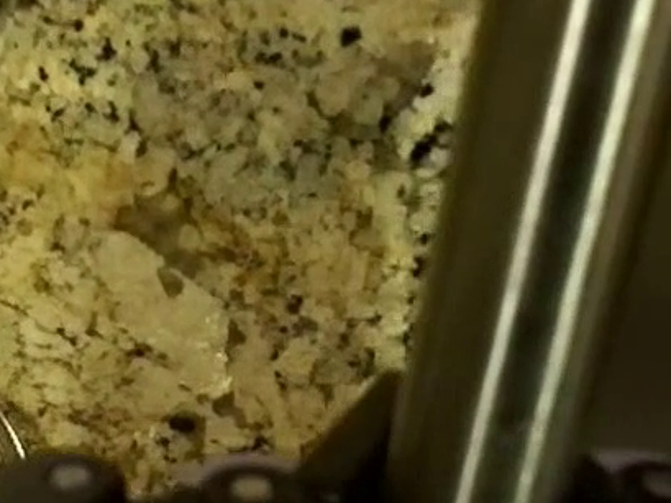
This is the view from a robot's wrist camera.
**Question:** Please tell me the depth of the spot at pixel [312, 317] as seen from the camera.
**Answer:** Its depth is about 0.438 meters.

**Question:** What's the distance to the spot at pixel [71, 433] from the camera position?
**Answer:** Estimated at 0.447 meters.

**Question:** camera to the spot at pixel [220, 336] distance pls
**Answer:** About 0.439 meters.

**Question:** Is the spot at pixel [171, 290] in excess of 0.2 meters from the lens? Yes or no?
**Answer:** Yes.

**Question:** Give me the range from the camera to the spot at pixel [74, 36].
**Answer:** Roughly 0.400 meters from the viewpoint.

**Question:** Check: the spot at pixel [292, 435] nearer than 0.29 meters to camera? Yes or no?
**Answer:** No.

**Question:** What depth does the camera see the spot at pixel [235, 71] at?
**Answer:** Estimated at 0.408 meters.

